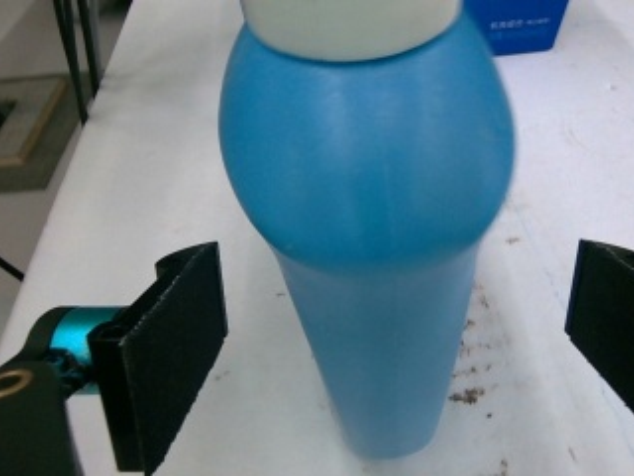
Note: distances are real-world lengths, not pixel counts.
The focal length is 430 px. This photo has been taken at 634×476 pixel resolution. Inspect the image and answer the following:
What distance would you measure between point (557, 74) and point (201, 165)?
0.280 metres

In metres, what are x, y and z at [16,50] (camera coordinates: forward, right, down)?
(1.742, -1.151, -0.722)

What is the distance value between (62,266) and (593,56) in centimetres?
41.5

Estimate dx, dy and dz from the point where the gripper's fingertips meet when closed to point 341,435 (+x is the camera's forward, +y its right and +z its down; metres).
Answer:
(0.078, -0.006, 0.081)

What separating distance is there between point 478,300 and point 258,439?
0.415 feet

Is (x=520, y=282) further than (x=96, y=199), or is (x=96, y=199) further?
(x=96, y=199)

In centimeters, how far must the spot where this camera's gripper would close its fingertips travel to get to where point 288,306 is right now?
12.9

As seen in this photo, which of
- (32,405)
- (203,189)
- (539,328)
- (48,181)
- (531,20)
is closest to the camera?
(32,405)

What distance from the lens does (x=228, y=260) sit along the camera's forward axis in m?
0.256

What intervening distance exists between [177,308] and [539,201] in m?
0.238

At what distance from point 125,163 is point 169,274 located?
26.8cm

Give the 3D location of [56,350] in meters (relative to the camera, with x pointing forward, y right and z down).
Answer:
(0.070, -0.040, 0.017)

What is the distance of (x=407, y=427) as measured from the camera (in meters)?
0.147

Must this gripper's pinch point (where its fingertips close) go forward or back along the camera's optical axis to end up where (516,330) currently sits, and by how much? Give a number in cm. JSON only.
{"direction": "forward", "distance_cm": 9.6}

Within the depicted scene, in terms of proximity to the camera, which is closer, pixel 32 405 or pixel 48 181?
pixel 32 405

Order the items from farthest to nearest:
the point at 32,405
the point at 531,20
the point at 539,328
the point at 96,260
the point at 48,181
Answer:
1. the point at 48,181
2. the point at 531,20
3. the point at 96,260
4. the point at 539,328
5. the point at 32,405

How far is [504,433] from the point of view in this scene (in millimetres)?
181

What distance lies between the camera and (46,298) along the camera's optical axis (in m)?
0.256

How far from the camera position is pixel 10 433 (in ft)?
0.166

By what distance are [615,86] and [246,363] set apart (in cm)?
32.6

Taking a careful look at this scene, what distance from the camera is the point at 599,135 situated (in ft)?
0.910

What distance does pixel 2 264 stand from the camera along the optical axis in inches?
24.06

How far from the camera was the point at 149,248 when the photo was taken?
0.269 meters

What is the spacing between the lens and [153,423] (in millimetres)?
69

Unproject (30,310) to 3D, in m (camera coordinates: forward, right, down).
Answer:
(0.253, -0.160, 0.041)

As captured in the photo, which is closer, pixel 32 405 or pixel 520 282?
pixel 32 405

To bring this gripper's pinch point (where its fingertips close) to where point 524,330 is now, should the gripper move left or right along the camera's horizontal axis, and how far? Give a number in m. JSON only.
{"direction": "right", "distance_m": 0.085}
